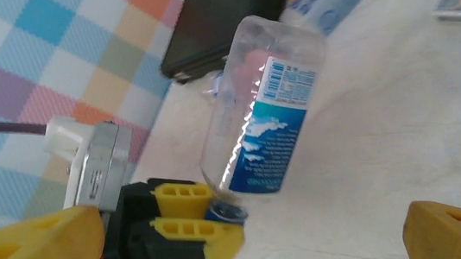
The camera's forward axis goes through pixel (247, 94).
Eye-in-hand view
Give the bottle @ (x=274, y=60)'s coordinates in the camera frame, in centimeters, with axes x right, y down, z forward. -> (1.7, -2.0, 20.3)
